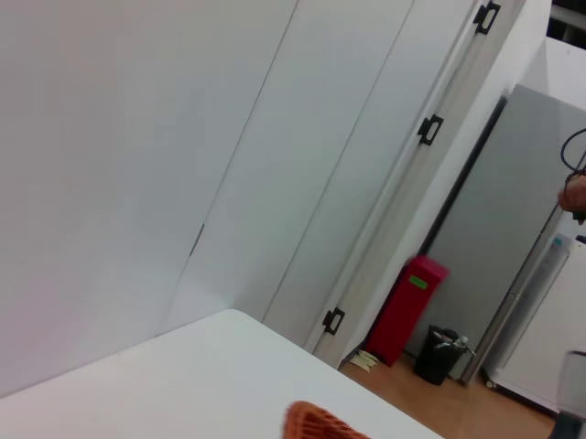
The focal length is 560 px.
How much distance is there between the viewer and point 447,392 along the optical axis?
10.022 feet

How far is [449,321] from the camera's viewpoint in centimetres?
328.2

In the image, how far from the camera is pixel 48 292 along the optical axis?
0.474 m

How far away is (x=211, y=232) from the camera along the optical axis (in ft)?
2.249

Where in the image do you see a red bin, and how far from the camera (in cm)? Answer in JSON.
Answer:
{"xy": [408, 310], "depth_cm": 306.1}

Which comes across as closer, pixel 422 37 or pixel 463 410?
pixel 422 37

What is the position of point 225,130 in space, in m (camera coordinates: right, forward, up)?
(-0.065, 0.589, 0.097)

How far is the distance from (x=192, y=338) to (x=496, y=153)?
108.96 inches

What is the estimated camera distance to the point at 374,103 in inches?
39.73

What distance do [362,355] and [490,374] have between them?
2.938ft

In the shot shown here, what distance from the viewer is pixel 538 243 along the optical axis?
3.117m

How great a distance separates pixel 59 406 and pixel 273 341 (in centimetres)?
37.3

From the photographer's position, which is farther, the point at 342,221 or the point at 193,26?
the point at 342,221

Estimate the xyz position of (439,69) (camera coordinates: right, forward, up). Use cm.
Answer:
(36.0, 132.2, 35.9)

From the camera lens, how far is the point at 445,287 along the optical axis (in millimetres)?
3271

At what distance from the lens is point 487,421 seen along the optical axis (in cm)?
293.4

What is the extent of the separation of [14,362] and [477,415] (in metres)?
2.891

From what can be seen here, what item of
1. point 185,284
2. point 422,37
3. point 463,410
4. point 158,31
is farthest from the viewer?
point 463,410
